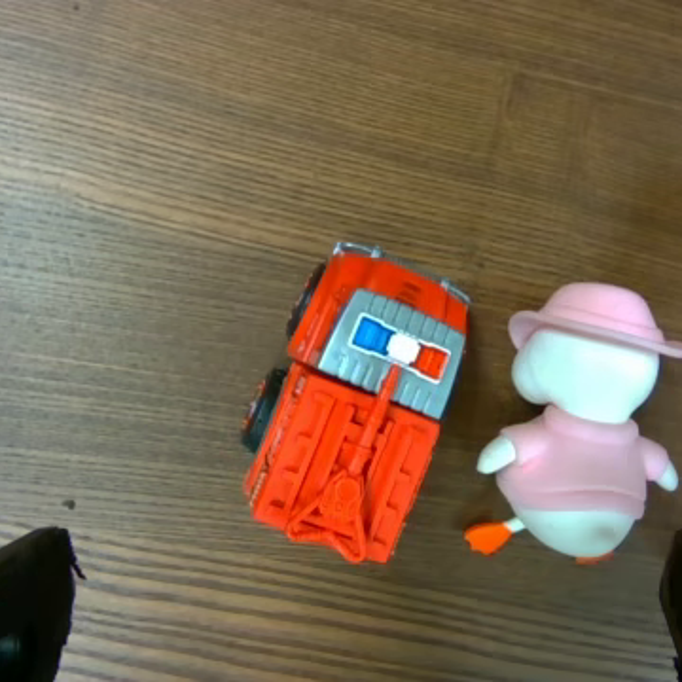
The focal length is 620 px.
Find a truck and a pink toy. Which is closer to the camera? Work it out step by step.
Truck: at (340, 432), depth ≈ 18.1 cm
Pink toy: at (574, 463), depth ≈ 22.0 cm
Compare the depths: 18.1 < 22.0
Closer: truck
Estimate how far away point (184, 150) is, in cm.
23.8
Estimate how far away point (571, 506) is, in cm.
21.8
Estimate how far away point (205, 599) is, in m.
0.240
